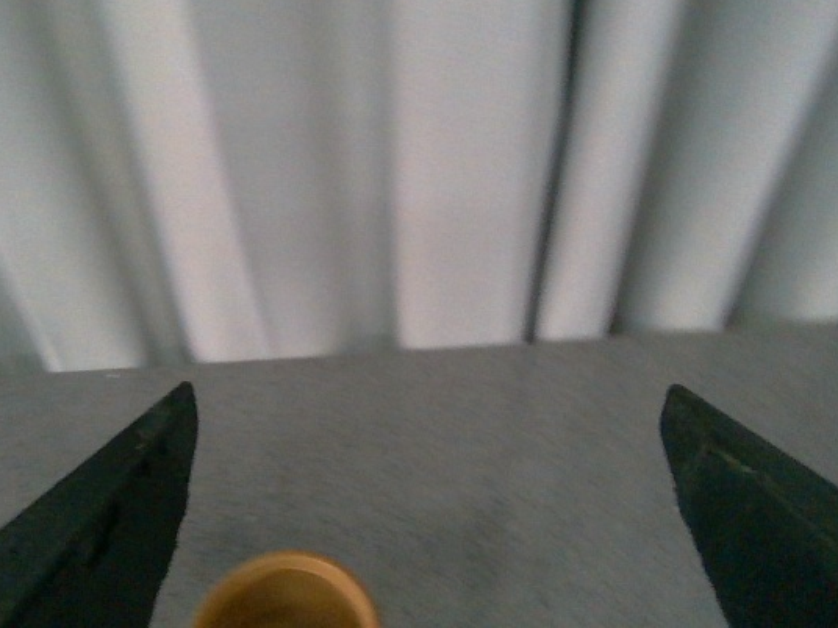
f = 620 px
Alignment to the holder at (285, 589), two components please: lateral and vertical.
[A] 4.5 cm to the left / 19.9 cm up
[B] 4.5 cm to the right / 19.9 cm down
[C] 4.5 cm to the right / 19.9 cm up
[D] 4.5 cm to the left / 19.9 cm down
[D] 4.5 cm to the left / 19.9 cm down
How much distance separates the camera from the holder at (285, 589)?
[A] 28.0 cm
[B] 16.4 cm
[A] 28.0 cm
